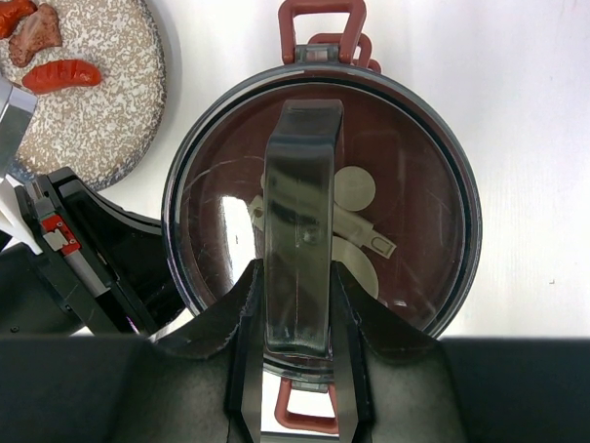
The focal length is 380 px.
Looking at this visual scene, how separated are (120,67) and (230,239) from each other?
0.347 metres

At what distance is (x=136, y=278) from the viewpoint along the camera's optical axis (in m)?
0.217

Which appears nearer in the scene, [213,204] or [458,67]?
[213,204]

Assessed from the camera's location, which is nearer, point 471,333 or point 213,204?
point 213,204

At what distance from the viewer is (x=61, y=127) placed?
456mm

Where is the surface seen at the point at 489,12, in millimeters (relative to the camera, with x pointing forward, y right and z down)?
(352, 183, -197)

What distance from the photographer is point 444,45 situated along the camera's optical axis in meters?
0.364

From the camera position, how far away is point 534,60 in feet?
1.149

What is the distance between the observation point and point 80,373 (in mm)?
33

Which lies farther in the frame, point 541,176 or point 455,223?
point 541,176

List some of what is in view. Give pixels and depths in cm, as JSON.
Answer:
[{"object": "grey plate", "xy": [116, 100], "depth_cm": 43.6}, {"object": "lid handle", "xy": [300, 225], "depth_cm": 12.7}]

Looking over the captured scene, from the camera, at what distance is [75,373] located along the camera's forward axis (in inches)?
1.28

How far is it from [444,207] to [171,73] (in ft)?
1.205

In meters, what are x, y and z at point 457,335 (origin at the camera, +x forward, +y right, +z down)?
(0.407, 0.176, 0.123)

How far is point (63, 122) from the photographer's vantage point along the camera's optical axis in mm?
454

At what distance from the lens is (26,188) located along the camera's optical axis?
213 mm

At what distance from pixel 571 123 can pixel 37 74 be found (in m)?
0.555

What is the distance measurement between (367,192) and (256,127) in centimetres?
5.7
